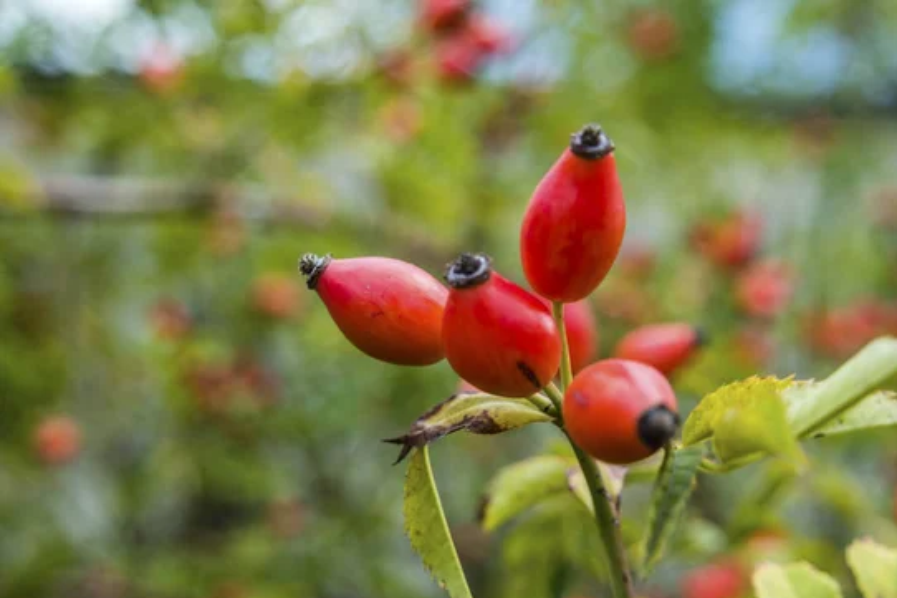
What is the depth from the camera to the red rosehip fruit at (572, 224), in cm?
38.0
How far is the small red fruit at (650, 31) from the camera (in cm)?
144.9
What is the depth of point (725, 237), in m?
1.193
